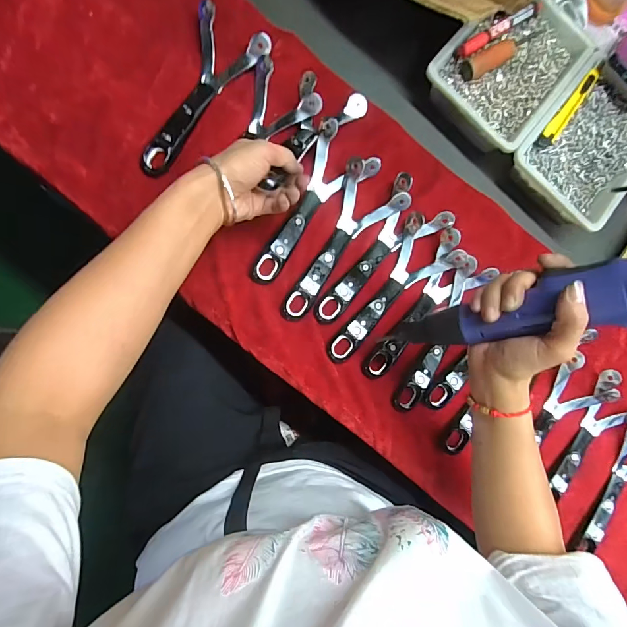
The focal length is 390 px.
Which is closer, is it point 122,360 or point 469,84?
point 122,360

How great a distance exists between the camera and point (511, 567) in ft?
1.046

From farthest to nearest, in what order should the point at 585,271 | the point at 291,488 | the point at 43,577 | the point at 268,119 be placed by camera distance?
1. the point at 268,119
2. the point at 291,488
3. the point at 585,271
4. the point at 43,577

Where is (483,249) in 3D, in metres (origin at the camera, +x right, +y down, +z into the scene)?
(0.220, -0.082, 0.495)

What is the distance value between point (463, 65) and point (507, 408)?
0.405 m

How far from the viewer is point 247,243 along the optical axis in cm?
45.6

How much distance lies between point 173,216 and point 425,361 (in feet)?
1.050

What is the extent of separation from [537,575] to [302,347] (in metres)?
0.300

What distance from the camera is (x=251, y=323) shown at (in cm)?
45.1

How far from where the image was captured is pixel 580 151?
51.3 cm

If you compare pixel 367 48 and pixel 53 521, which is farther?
pixel 367 48

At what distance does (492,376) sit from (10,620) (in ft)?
1.129

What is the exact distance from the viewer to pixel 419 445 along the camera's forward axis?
463mm

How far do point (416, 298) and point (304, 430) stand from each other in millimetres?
288

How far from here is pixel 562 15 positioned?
497 millimetres

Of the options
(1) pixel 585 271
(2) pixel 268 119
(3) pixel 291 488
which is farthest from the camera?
(2) pixel 268 119

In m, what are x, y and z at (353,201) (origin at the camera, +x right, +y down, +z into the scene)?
(0.049, -0.135, 0.471)

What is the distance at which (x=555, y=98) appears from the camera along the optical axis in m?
0.485

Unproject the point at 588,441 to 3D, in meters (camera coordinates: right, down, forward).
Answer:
(0.360, 0.168, 0.490)

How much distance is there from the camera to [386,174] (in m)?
0.490

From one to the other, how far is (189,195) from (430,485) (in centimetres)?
41.2

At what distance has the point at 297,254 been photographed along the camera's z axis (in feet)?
1.524

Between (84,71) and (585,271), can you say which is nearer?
(585,271)
